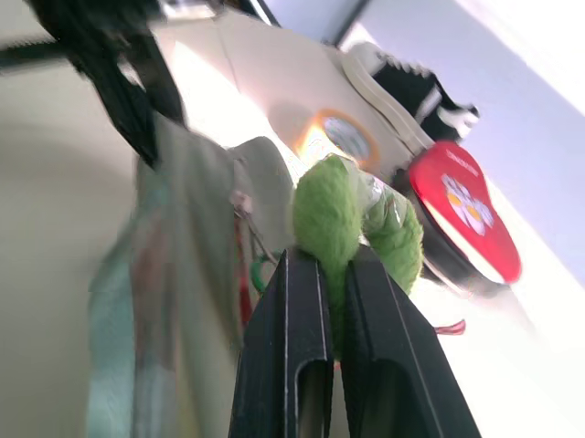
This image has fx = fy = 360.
**Question:** The spot at 294,288 is less than 55 mm from camera, true?
**Answer:** No.

**Question:** The green plush keychain located at 352,217 is less than 50 mm from camera, true?
**Answer:** No.

**Question:** The spot at 81,58 is less than 120 mm from camera, true?
**Answer:** No.

**Question:** The spot at 498,236 is less than 200 mm from camera, true?
**Answer:** No.

